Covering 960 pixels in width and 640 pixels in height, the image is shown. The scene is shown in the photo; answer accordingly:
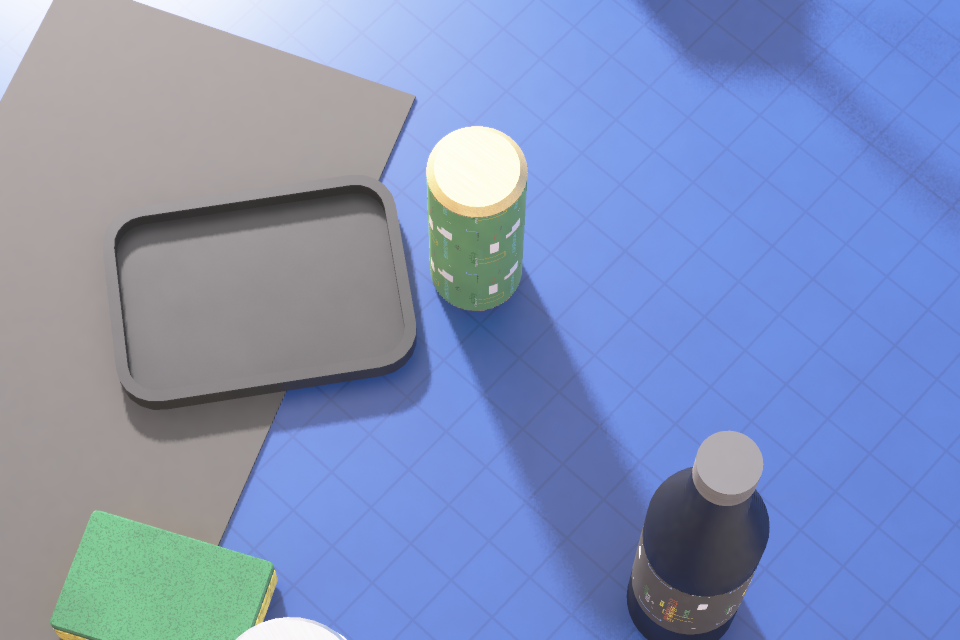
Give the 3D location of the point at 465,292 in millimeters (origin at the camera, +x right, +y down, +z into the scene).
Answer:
(-8, -15, 1206)

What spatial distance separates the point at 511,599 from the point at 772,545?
5.79 inches

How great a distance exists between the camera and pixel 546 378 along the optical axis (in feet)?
3.995

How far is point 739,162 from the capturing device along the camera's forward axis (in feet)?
4.169

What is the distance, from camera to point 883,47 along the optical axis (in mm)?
1301

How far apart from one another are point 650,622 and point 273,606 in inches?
8.08

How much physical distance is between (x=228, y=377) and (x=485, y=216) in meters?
0.195

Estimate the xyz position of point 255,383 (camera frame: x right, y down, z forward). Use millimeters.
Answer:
(-125, 35, 1198)

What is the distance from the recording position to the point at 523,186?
1.119m

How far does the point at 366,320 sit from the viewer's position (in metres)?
1.225

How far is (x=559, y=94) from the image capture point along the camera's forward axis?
1.287m

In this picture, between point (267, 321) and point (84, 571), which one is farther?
point (267, 321)

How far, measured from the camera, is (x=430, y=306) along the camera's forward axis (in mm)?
1234

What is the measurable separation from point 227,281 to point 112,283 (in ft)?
0.214

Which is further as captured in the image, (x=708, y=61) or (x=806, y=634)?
(x=708, y=61)

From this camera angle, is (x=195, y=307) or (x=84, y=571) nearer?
(x=84, y=571)

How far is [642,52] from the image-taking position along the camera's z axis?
1.299 m
